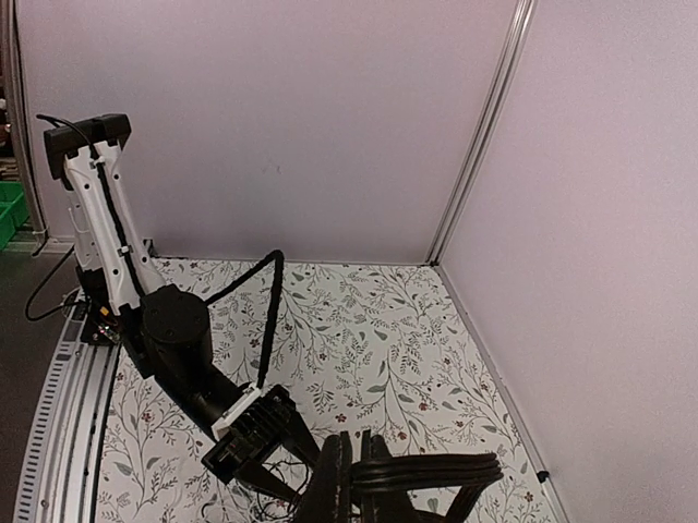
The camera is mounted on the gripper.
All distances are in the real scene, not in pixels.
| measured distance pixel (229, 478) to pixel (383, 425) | 35.1 centimetres. |
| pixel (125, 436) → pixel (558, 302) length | 74.1 centimetres. |
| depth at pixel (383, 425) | 57.1 centimetres. |
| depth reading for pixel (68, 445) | 39.7 centimetres. |
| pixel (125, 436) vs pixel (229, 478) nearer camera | Pixel (229, 478). |
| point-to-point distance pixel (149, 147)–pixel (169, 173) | 7.4 centimetres. |
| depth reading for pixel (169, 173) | 71.8 centimetres. |
